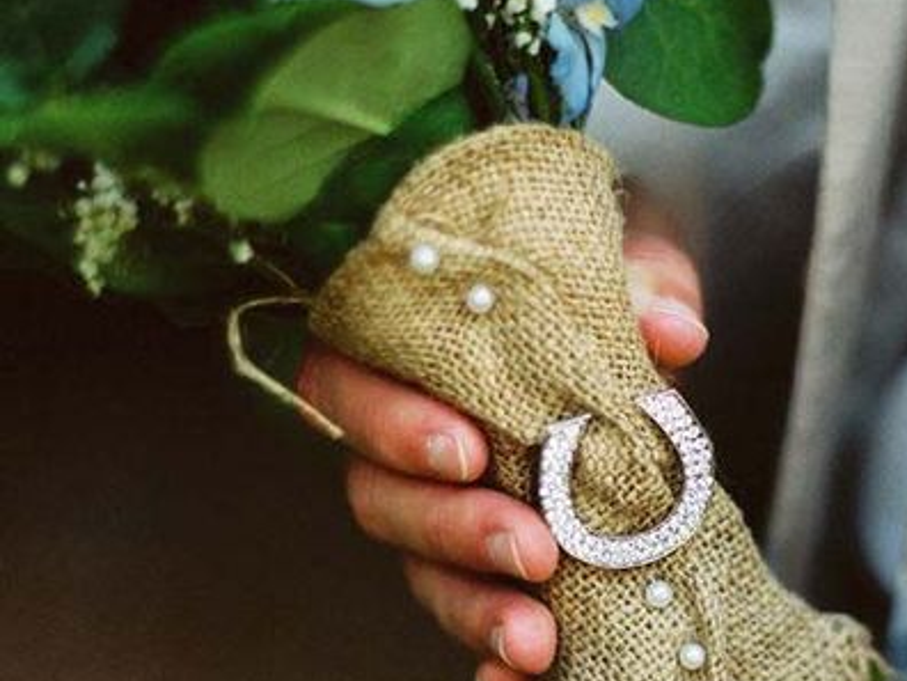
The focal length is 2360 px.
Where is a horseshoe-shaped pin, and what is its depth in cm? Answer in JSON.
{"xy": [640, 539], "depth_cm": 47.1}
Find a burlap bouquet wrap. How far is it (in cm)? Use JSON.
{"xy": [621, 489], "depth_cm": 47.0}
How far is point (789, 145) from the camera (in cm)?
63.0
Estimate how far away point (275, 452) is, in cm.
64.8
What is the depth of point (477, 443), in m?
0.471
